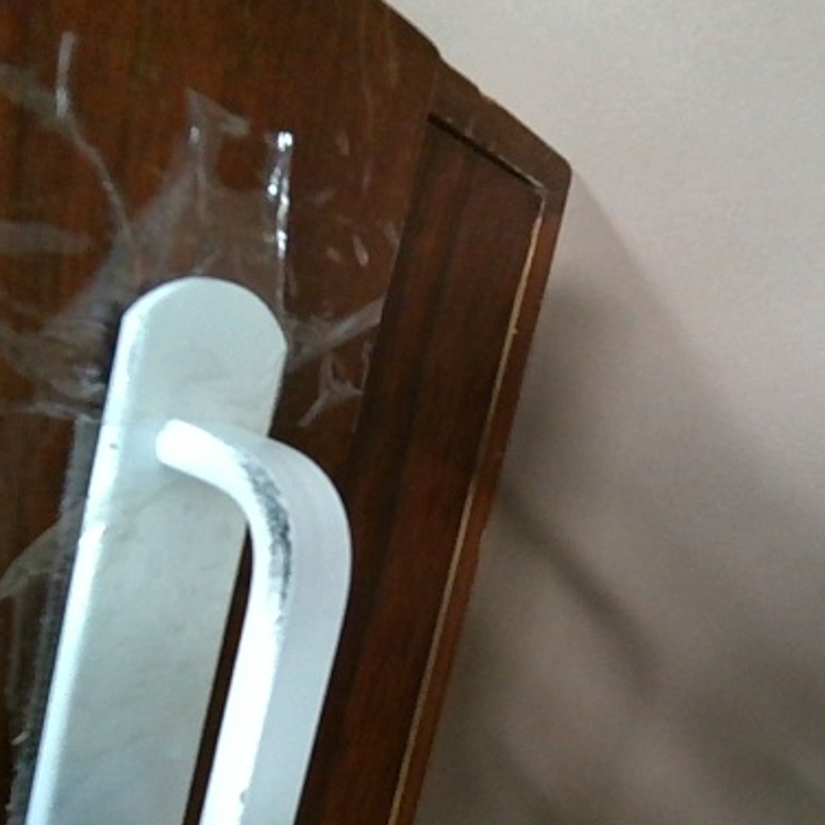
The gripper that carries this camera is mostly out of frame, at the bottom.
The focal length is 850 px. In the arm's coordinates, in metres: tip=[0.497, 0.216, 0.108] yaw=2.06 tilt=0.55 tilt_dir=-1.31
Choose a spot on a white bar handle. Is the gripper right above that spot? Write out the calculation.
White bar handle: pixel (242, 718)
Spot straight below the gripper: (665, 680)
Error right in the picture ≈ -0.009 m
Error up in the picture ≈ 0.026 m (measured in the arm's xy plane; from this camera angle, the point appears below the landing spot)
Picture right, in the arm's axes = (cos(yaw), sin(yaw)) = (cos(2.06), sin(2.06)) = (-0.470, 0.883)
Picture up, in the arm's axes = (-sin(yaw), cos(yaw)) = (-0.883, -0.470)
Move = error right · picture right + error up · picture up = -0.009 · (-0.470, 0.883) + 0.026 · (-0.883, -0.470) = (-0.019, -0.020) m
New position = tip + move = (0.497, 0.216) + (-0.019, -0.020) = (0.478, 0.196) m
Length of the move = √((-0.019)² + (-0.020)²) = 0.028 m
Lined up (within 0.02 m)? 0.028 ≥ 0.02, so no
